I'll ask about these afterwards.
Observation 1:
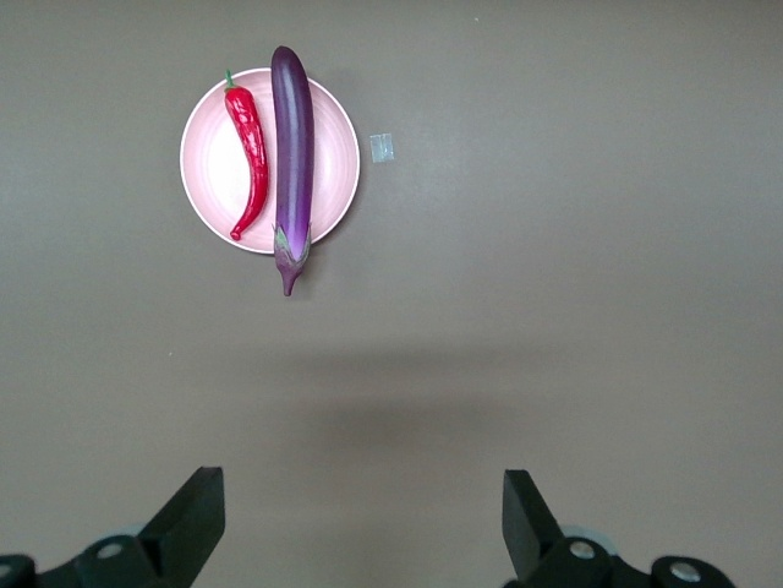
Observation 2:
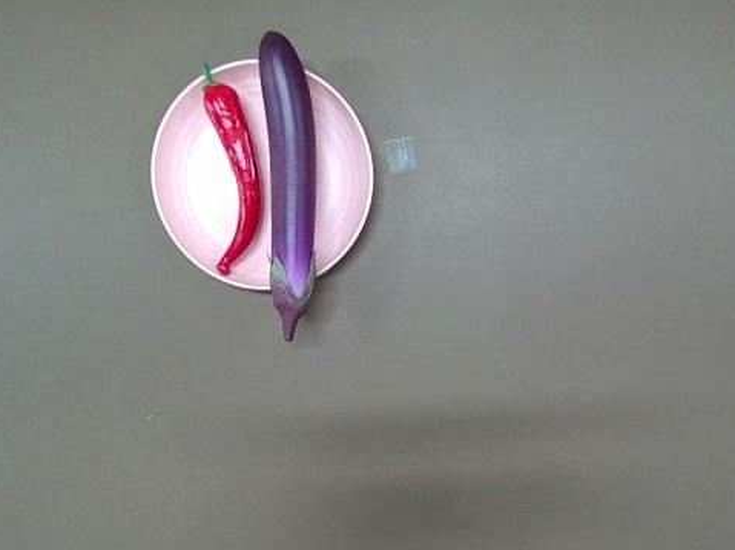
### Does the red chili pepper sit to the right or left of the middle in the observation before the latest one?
left

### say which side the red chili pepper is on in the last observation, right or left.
left

